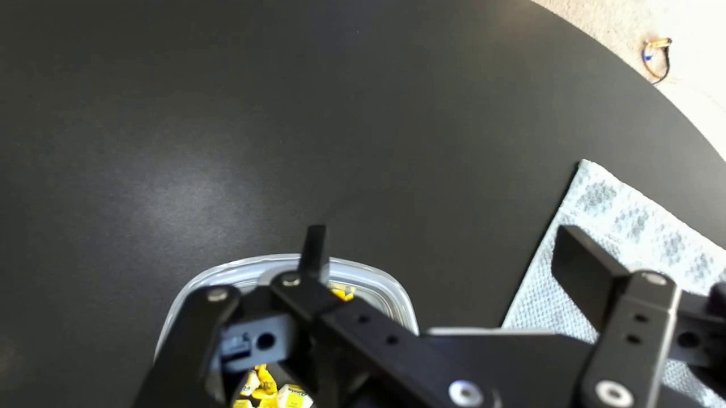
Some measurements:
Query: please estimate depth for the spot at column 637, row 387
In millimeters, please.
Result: 70
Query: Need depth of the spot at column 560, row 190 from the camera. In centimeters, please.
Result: 41
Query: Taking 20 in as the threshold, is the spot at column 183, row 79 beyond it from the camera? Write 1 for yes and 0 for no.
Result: 0
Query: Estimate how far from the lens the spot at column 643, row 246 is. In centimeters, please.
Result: 42
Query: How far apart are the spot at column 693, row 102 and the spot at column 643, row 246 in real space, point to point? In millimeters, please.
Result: 1473
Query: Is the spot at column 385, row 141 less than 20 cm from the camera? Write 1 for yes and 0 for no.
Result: 0
